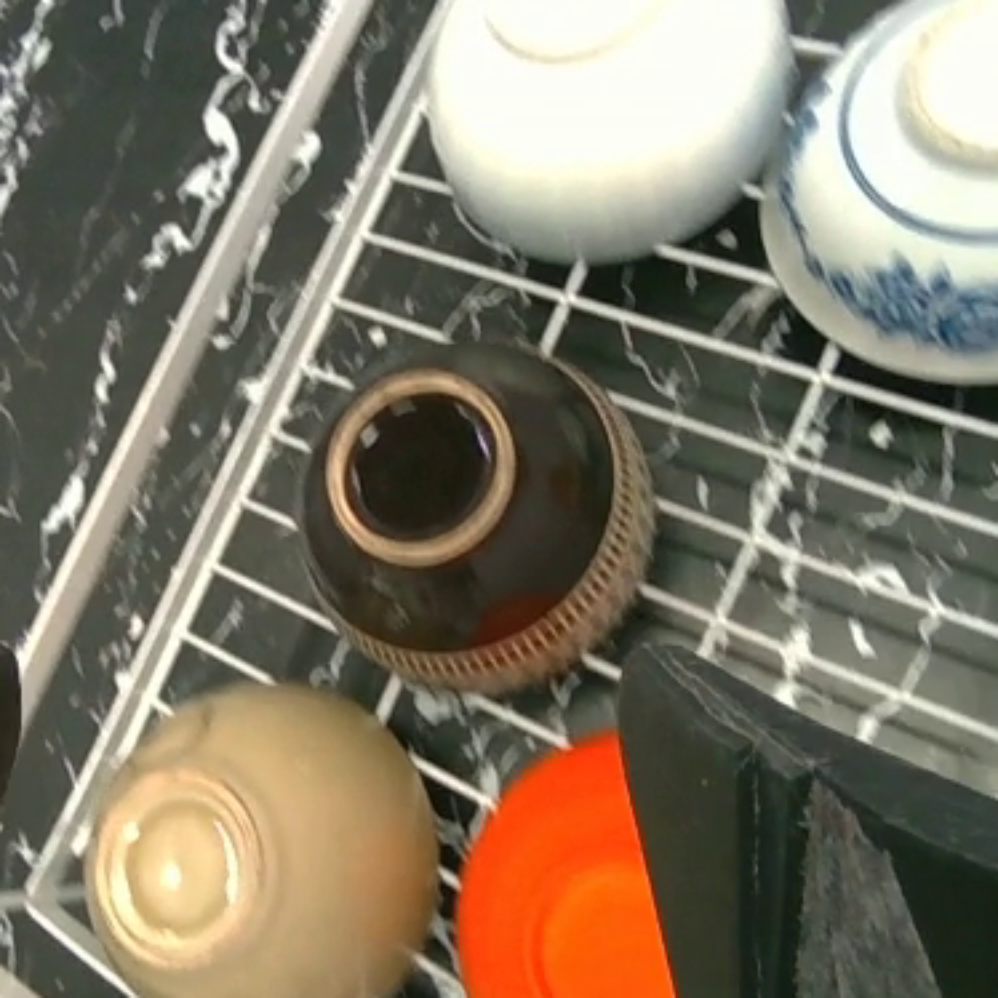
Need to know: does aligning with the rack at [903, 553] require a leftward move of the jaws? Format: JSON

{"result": false}

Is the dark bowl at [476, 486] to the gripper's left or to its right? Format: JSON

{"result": "right"}

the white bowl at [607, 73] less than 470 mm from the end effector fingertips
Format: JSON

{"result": true}

